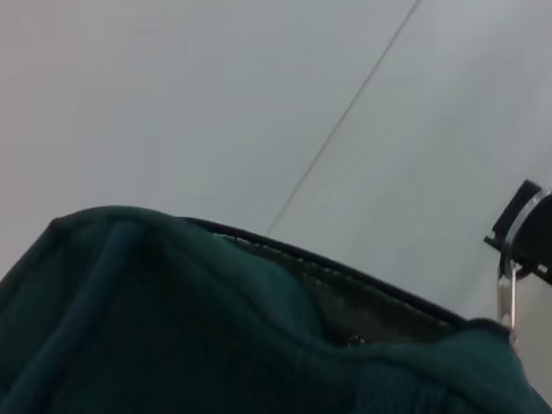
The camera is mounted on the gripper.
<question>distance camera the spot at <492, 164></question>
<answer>1.079 metres</answer>
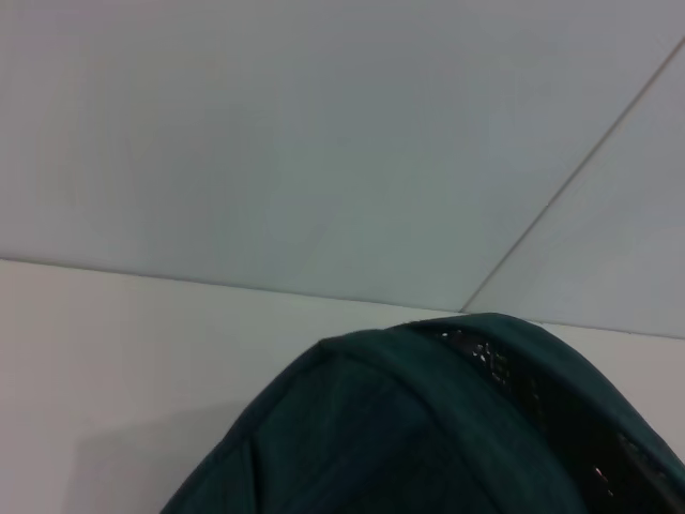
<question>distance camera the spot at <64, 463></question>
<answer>0.323 metres</answer>
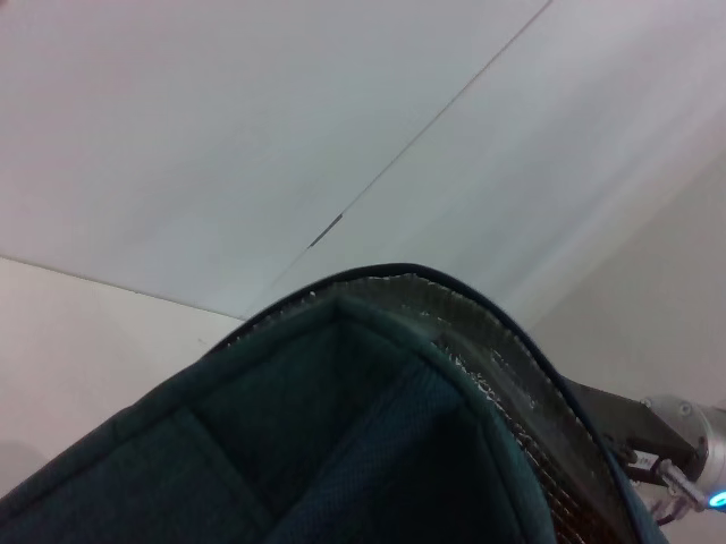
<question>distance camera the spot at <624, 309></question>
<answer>1.696 metres</answer>
